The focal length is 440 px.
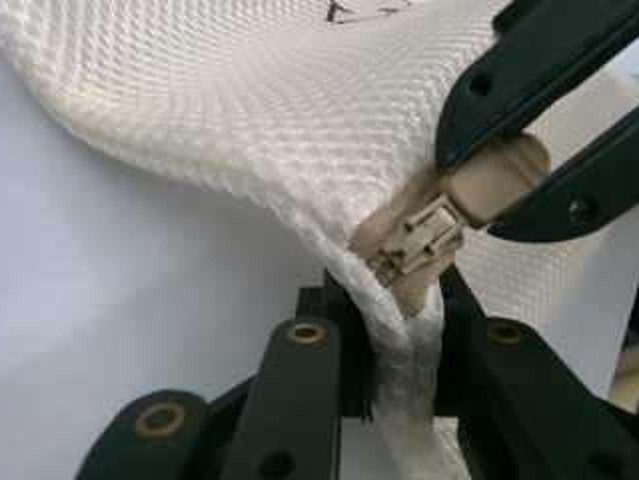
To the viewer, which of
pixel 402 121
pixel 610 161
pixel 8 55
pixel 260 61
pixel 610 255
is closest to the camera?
pixel 610 161

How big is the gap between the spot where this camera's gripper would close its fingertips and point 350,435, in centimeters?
4.1

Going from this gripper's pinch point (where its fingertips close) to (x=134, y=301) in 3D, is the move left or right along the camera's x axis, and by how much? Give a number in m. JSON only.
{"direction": "left", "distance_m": 0.059}

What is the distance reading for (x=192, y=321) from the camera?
0.359 feet

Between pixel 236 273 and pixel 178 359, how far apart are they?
27mm

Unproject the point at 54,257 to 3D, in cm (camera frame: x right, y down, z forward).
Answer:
(-6.2, 0.4, 10.4)

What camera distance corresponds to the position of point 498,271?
151 mm

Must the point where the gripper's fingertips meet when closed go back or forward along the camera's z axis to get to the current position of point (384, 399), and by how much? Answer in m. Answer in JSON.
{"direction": "back", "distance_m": 0.036}

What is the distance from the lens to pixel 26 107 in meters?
0.119

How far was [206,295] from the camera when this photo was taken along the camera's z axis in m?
0.114

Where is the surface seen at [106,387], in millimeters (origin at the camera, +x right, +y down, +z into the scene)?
(-46, 32, 96)

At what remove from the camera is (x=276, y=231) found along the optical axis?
0.418 feet

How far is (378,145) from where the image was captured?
0.078 meters

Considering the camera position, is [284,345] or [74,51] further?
[74,51]

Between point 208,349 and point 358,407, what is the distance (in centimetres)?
4.9

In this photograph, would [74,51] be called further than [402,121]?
Yes

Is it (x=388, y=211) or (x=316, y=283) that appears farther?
(x=316, y=283)

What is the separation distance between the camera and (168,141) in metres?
0.086

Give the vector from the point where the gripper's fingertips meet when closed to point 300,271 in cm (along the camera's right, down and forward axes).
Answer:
(-1.9, 0.1, 1.2)

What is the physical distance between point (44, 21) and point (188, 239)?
62 millimetres

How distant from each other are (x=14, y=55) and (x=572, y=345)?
7.74 inches

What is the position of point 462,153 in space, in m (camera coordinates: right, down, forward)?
(0.020, -0.012, 0.060)

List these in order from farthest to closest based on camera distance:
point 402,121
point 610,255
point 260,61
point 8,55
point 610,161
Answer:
point 610,255 > point 260,61 > point 8,55 > point 402,121 > point 610,161

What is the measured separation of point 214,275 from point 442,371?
0.220 ft

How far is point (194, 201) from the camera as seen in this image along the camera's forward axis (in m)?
0.125

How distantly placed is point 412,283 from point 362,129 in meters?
0.034

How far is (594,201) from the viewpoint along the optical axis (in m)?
0.055
